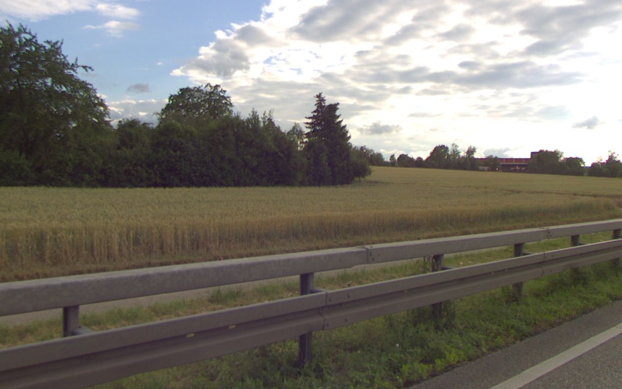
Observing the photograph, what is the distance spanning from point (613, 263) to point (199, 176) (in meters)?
33.2

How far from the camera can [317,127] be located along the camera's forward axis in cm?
5681

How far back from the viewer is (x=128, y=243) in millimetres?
13605

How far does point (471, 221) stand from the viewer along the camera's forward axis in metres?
24.4

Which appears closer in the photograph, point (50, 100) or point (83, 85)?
point (50, 100)

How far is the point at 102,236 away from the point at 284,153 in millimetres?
33338

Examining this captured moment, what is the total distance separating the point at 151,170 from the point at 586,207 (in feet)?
96.6

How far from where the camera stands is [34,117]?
3474 centimetres

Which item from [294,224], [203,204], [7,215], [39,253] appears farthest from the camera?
[203,204]

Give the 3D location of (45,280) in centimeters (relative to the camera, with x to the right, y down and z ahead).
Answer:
(-577, 178, 1103)

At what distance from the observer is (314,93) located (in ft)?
185

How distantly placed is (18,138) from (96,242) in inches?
988

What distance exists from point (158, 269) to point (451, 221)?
1495cm

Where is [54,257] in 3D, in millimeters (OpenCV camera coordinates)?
(-6092, 1441, 12098)

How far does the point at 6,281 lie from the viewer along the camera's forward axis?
1058 centimetres

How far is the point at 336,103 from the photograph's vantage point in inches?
2161

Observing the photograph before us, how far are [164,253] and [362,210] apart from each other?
883 cm

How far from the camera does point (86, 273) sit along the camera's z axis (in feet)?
38.4

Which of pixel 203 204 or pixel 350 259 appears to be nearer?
pixel 350 259

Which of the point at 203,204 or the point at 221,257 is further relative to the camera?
the point at 203,204

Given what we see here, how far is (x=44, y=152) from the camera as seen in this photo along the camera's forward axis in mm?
35418

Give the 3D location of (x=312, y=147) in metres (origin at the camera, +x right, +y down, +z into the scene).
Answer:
(0.05, -4.40, 51.06)

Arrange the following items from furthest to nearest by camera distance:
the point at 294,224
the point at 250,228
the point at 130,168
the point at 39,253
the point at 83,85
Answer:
the point at 130,168 > the point at 83,85 > the point at 294,224 > the point at 250,228 > the point at 39,253
